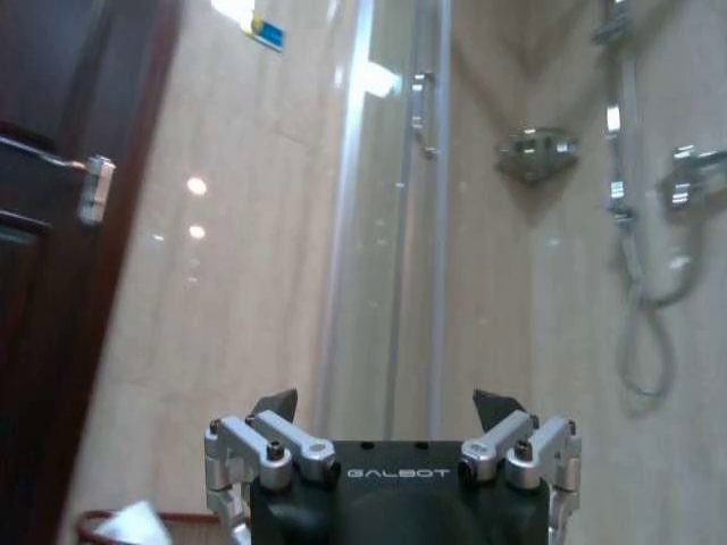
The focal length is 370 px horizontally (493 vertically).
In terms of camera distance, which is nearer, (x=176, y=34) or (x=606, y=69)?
(x=176, y=34)

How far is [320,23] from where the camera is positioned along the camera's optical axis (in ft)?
4.171

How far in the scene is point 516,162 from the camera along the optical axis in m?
1.536

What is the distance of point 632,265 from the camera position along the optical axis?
3.760ft

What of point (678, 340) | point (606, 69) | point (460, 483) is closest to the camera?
point (460, 483)

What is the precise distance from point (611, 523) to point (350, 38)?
1410 mm

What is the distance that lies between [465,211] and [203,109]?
94.4 centimetres

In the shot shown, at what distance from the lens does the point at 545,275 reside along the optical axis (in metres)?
1.423

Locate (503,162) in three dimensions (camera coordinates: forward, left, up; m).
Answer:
(1.546, -0.566, 0.378)

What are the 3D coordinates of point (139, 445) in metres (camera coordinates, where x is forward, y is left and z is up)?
(0.856, 0.542, -0.288)

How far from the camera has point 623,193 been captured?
1.230 m

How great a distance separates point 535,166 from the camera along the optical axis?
59.84 inches

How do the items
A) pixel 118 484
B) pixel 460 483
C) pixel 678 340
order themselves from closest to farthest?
pixel 460 483 < pixel 118 484 < pixel 678 340

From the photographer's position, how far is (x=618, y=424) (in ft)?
3.502

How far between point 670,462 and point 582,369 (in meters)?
0.302

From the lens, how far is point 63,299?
918mm

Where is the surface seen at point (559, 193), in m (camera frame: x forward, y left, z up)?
(1.459, -0.756, 0.265)

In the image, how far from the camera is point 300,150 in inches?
45.71

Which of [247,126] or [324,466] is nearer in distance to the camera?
[324,466]

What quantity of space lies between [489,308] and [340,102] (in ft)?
2.561

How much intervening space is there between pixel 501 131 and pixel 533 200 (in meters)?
0.262

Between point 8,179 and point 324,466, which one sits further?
point 8,179

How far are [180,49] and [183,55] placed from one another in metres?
0.015
